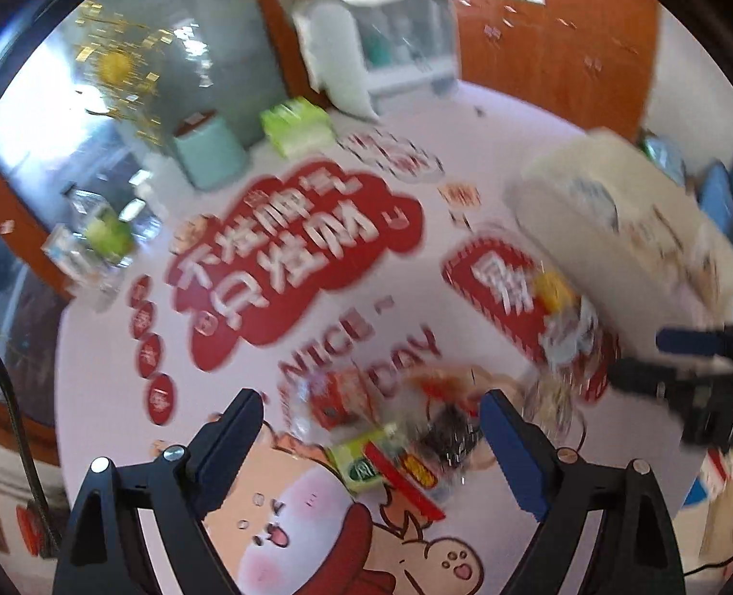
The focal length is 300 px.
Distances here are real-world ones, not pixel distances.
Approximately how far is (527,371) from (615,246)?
0.136 m

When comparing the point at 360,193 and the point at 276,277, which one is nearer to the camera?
the point at 276,277

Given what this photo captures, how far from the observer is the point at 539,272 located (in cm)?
26.2

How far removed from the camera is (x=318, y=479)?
20.2cm

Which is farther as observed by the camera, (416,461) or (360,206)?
(360,206)

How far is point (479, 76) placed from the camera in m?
1.557

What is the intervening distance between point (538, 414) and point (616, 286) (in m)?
0.142

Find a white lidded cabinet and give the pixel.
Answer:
(394,45)

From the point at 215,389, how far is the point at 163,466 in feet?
0.740

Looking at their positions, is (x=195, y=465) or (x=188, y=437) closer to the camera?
(x=195, y=465)

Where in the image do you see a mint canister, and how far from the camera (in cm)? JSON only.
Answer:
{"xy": [208, 151], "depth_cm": 40.2}

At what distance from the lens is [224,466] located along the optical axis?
2.82 inches

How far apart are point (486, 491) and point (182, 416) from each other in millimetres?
295

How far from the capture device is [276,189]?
419mm

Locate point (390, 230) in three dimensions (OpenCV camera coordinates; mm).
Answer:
(27, -76, 330)

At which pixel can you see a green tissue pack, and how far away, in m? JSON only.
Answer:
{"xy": [297, 125], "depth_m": 0.421}

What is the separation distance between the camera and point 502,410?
0.294 ft

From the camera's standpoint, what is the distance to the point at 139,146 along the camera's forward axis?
0.377 metres

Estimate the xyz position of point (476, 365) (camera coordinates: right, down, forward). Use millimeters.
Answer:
(94, 57, 234)

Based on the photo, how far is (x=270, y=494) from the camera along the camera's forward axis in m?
0.199
